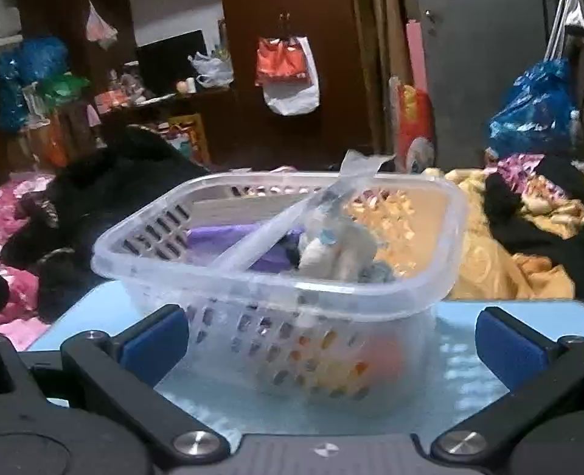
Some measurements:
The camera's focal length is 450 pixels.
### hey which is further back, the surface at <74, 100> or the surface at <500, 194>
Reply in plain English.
Looking at the surface at <74, 100> and the surface at <500, 194>, the one further back is the surface at <74, 100>.

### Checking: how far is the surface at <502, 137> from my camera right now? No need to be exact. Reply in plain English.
Measured from the camera, the surface at <502, 137> is 1.4 metres away.

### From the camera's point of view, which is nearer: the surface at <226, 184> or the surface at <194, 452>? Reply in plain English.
Of the surface at <194, 452> and the surface at <226, 184>, the one nearer the lens is the surface at <194, 452>.

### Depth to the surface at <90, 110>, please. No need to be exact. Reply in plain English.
The surface at <90, 110> has a depth from the camera of 3.0 metres.

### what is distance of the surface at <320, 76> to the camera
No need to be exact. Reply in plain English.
The distance from the camera to the surface at <320, 76> is 2.4 metres.

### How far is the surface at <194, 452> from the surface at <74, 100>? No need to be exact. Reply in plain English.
The real-world distance between the surface at <194, 452> and the surface at <74, 100> is approximately 3.4 metres.

